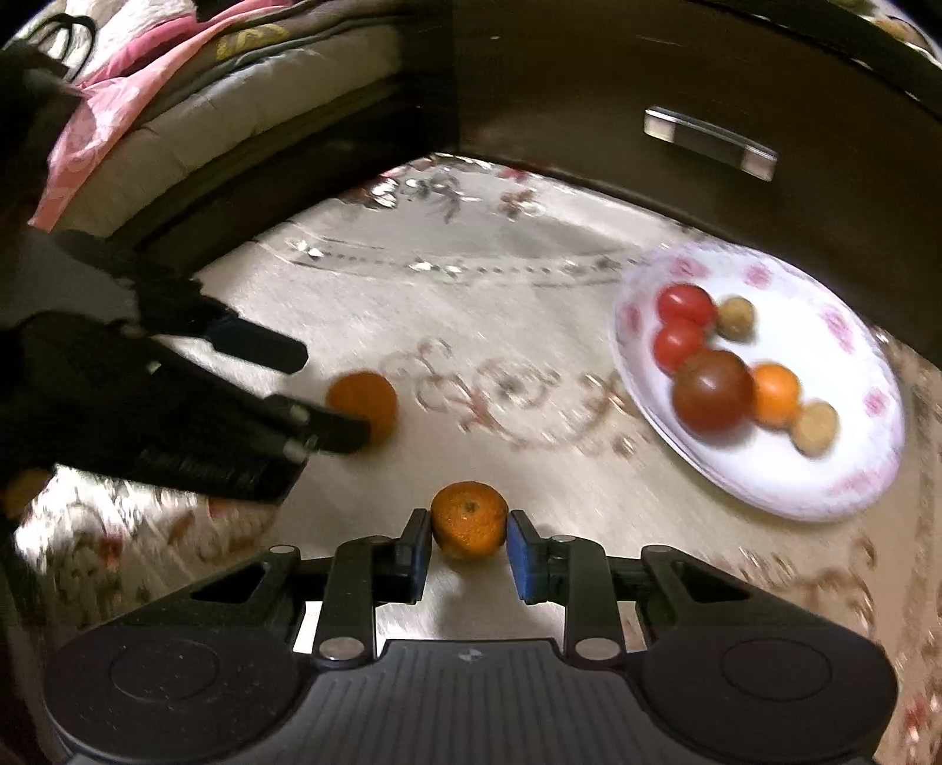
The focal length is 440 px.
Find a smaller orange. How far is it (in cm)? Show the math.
Position in the image: (469, 520)
Endpoints: (469, 481), (469, 561)
Apparent span = 561 − 481 = 80 px
Physical span ≈ 2.6 cm
Depth = focal length × physical span ÷ apparent span = 440 × 2.6 ÷ 80 = 14.3 cm
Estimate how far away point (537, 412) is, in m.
0.213
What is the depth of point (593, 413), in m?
0.211
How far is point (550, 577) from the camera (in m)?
0.094
